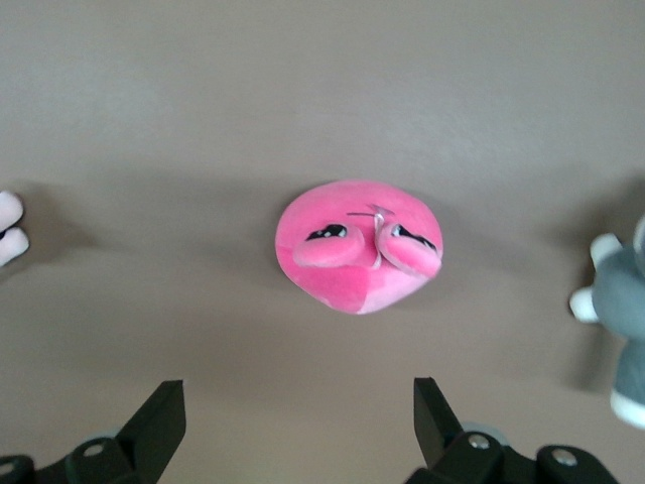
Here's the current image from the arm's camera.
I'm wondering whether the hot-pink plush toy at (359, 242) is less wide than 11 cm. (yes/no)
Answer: No.
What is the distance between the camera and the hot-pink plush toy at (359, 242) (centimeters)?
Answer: 33.1 cm.
